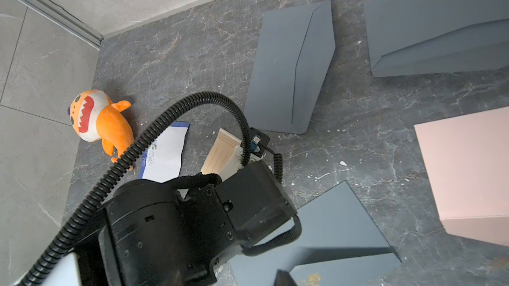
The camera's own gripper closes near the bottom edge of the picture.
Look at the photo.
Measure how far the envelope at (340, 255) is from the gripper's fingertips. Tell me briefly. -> 27.8 centimetres, roughly.
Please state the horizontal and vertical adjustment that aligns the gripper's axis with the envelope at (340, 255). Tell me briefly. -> Go 14.5 centimetres right and 17.4 centimetres down.
